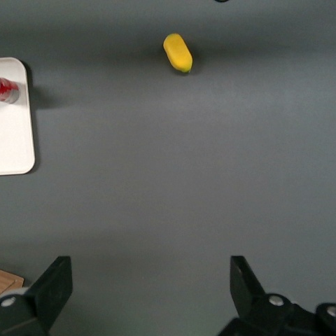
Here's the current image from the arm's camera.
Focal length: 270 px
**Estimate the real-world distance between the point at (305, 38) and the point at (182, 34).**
about 28.4cm

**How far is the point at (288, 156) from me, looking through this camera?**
about 64.4cm

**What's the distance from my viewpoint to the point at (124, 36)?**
about 61.3cm

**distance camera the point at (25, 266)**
about 65.1cm

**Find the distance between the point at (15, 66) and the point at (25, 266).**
about 47.6cm

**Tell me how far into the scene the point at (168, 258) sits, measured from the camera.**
about 65.8cm

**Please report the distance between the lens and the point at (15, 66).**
about 61.1cm

